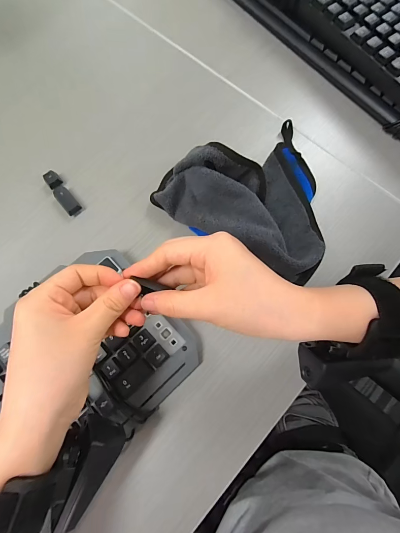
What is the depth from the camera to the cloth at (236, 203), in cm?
30.3
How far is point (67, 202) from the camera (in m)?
0.323
